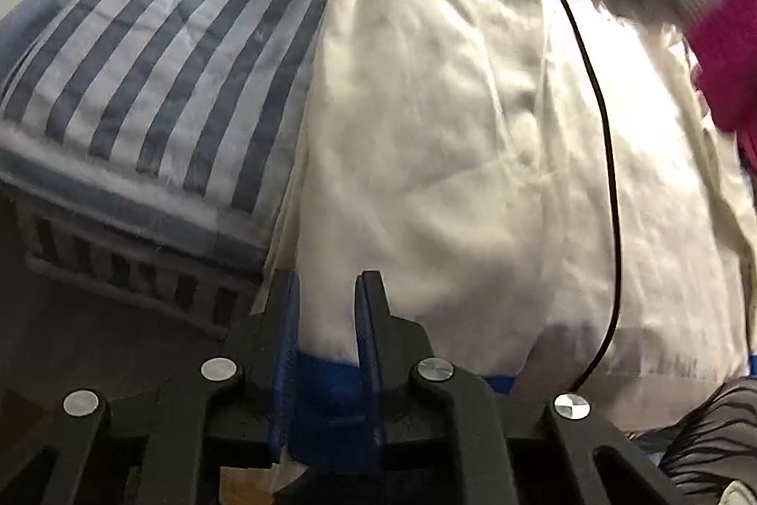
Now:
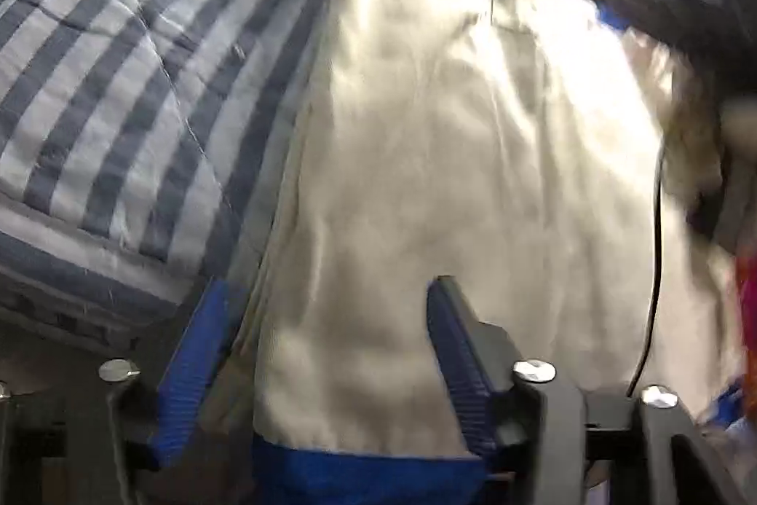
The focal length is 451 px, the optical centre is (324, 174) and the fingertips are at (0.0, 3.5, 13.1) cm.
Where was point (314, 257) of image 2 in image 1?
[326, 190]
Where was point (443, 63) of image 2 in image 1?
[434, 34]
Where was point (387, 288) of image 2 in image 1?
[394, 219]
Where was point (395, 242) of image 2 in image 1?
[398, 180]
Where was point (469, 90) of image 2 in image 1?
[461, 55]
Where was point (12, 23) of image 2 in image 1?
[73, 23]
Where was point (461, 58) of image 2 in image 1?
[451, 29]
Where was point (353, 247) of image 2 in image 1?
[359, 183]
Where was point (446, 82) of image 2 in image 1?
[438, 49]
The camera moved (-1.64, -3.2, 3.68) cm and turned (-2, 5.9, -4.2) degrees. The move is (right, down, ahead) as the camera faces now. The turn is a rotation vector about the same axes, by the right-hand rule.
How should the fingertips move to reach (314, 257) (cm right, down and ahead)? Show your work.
Match in image 1: (326, 190)
Lens distortion: small
Without the rotation = (326, 190) rotated by (2, -5.9, 4.2) degrees = (279, 173)
Parallax in y = 173 - 257 = -84 px
Pixels from centre = 173 - 174 = -1 px
Depth = (focal length * move down - pixels from centre * move ahead) / parallax = (451 * (-3.2) - (-1) * 3.68) / (-84) = (-1443.2 - (-3.68)) / (-84) = -1439.52 / (-84) = 17.1 cm
Right of the camera = (x - centre x) * depth / focal length = (314 - 324) * 17.1 / 451 = -0.4 cm
Down from the camera = (y - centre y) * depth / focal length = (257 - 174) * 17.1 / 451 = 3.1 cm
From the fingertips = (right, down, depth) - fingertips = (-0.4, 3.1, 17.1) - (0.0, 3.5, 13.1) = (-0.4, -0.4, 4.0) cm
Between the fingers? no
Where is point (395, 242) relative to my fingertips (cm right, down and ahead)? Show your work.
Match in image 1: (398, 180)
Lens distortion: small
Without the rotation = (398, 180) rotated by (2, -5.9, 4.2) degrees = (351, 168)
Parallax in y = 168 - 242 = -74 px
Pixels from centre = 168 - 174 = -6 px
Depth = (focal length * move down - pixels from centre * move ahead) / parallax = (451 * (-3.2) - (-6) * 3.68) / (-74) = (-1443.2 - (-22.08)) / (-74) = -1421.12 / (-74) = 19.2 cm
Right of the camera = (x - centre x) * depth / focal length = (395 - 324) * 19.2 / 451 = 3.0 cm
Down from the camera = (y - centre y) * depth / focal length = (242 - 174) * 19.2 / 451 = 2.9 cm
From the fingertips = (right, down, depth) - fingertips = (3.0, 2.9, 19.2) - (0.0, 3.5, 13.1) = (3.0, -0.6, 6.1) cm
Between the fingers? no
